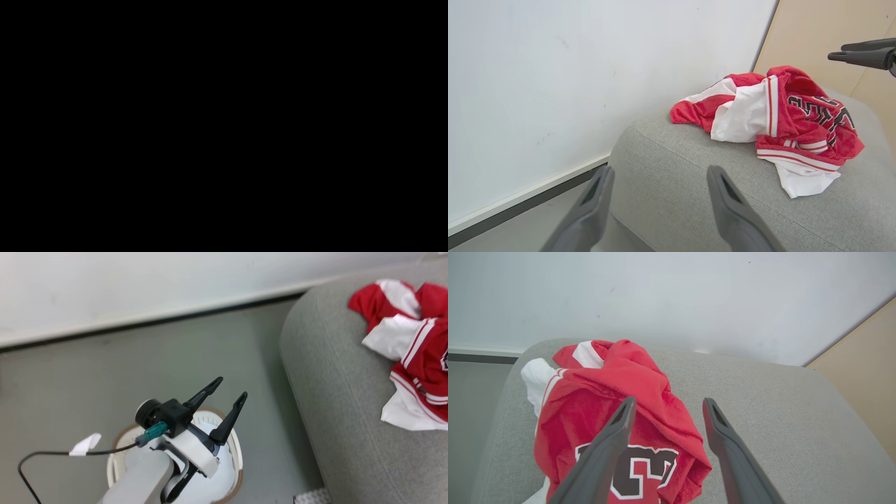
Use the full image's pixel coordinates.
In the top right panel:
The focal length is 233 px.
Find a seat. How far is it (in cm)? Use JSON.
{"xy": [777, 221], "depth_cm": 33.6}
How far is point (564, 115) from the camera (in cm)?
60.4
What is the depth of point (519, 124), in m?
0.52
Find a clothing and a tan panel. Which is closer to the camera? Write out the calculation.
Clothing: pixel (777, 116), depth ≈ 36.1 cm
Tan panel: pixel (872, 21), depth ≈ 105.3 cm
Comparison: 36.1 < 105.3
Closer to the camera: clothing
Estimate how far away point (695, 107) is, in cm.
47.3
